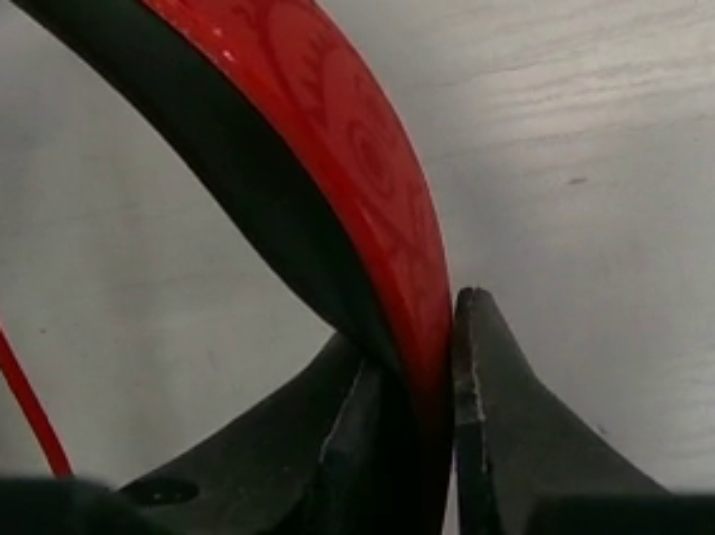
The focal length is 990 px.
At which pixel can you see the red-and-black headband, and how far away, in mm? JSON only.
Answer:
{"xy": [208, 3], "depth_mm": 100}

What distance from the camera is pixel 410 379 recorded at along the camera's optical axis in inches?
4.59

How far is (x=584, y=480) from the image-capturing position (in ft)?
0.285

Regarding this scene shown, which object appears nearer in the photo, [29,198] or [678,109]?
[678,109]

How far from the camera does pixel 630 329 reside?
0.601 feet

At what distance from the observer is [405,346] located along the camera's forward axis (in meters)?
0.115

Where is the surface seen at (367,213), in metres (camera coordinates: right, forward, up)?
(0.001, 0.107, 0.006)

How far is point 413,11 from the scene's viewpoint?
0.618 feet

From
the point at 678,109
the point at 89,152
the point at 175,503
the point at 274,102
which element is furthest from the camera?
the point at 89,152

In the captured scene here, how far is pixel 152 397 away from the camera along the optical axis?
211 millimetres

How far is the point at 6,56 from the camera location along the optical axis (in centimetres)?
21.3

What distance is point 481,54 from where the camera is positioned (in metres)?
0.186

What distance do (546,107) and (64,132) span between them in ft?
0.327

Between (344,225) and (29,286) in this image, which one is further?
(29,286)

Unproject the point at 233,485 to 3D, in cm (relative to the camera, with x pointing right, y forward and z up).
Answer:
(-1.0, 8.7, -1.8)

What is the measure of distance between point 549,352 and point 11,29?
129 mm

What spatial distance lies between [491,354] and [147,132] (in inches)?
4.13

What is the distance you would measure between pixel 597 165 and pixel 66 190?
0.357ft
